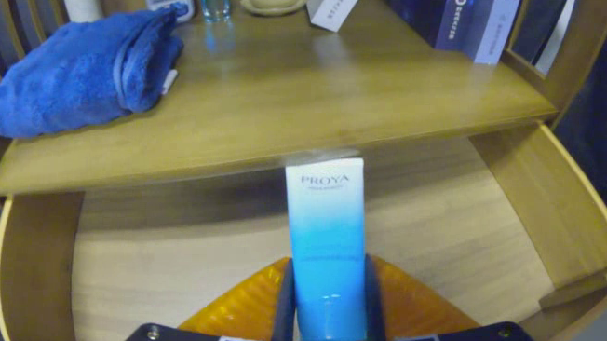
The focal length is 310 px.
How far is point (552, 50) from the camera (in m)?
0.881
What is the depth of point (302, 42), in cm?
29.9
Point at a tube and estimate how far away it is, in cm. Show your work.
Location: (326, 247)
Edges: (291, 252), (365, 250)
Span in the image = √((365 − 291)² + (252 − 250)²) = 74 px
True span ≈ 3.4 cm
Distance = focal length × true span / span in the image = 310 × 3.4 / 74 = 14.2 cm
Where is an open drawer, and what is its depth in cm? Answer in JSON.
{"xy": [177, 247], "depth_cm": 24.8}
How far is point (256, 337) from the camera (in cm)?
7.4
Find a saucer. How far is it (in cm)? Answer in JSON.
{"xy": [276, 11], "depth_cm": 33.4}
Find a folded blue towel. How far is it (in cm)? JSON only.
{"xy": [87, 70], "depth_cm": 15.9}
